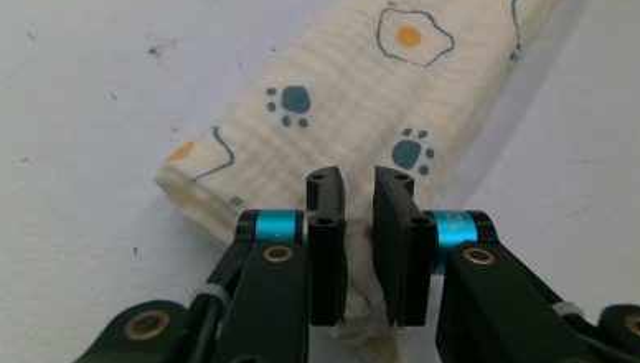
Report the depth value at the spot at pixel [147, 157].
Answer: 5.3 inches
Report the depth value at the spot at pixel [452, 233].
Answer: 3.1 inches
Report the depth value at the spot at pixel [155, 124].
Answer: 5.6 inches
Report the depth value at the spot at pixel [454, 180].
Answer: 4.9 inches
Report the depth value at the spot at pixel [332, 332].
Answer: 3.6 inches
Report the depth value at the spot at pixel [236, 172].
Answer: 3.9 inches
